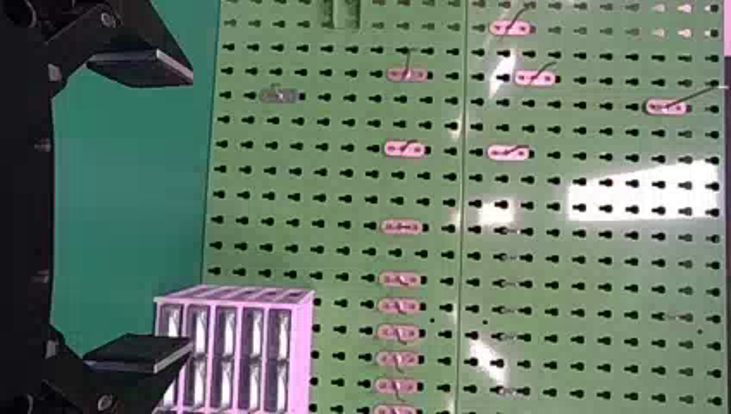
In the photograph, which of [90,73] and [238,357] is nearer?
[90,73]

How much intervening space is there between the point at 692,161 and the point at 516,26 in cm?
43.3

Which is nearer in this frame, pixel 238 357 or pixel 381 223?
pixel 238 357

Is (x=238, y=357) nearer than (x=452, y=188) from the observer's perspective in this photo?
Yes

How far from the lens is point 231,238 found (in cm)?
72.0

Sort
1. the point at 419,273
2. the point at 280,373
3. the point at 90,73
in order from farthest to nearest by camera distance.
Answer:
the point at 419,273
the point at 280,373
the point at 90,73

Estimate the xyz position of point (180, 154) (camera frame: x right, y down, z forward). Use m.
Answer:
(-0.310, -0.093, 0.623)

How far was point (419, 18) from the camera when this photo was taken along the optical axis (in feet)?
2.409

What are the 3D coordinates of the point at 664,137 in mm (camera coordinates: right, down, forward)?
(577, -139, 708)

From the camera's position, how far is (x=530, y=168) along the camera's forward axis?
71.2cm

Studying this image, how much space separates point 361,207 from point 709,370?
0.710 m

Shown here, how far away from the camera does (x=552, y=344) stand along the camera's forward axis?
2.270ft

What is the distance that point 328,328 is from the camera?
706 mm

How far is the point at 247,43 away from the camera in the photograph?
0.740 m

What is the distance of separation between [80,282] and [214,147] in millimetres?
371

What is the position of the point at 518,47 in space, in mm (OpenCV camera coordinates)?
(301, -318, 725)

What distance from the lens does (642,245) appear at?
0.698m

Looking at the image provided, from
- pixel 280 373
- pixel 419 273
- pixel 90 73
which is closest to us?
pixel 90 73

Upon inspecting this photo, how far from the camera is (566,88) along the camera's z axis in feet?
2.357

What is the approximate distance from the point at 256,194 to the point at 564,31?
2.241ft

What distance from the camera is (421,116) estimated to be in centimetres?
72.4

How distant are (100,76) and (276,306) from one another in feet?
1.234

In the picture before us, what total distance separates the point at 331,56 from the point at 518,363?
0.704 metres
